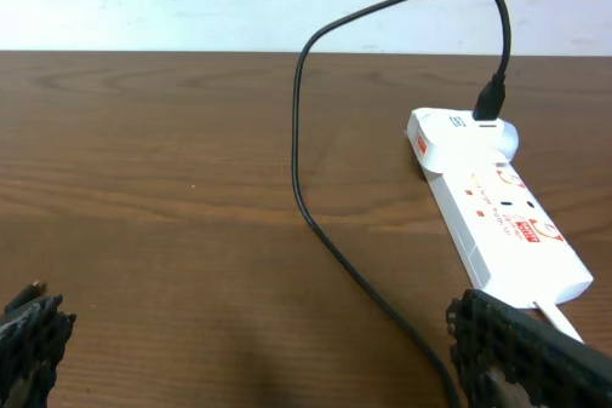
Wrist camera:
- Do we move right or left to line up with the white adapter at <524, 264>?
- right
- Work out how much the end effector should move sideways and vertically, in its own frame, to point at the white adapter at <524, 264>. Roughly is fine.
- right: 0.16 m / down: 0.07 m
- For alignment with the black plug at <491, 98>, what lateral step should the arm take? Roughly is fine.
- right: 0.18 m
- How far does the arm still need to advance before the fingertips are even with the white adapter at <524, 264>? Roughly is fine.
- 0.12 m
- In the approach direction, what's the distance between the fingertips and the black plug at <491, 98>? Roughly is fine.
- 0.22 m
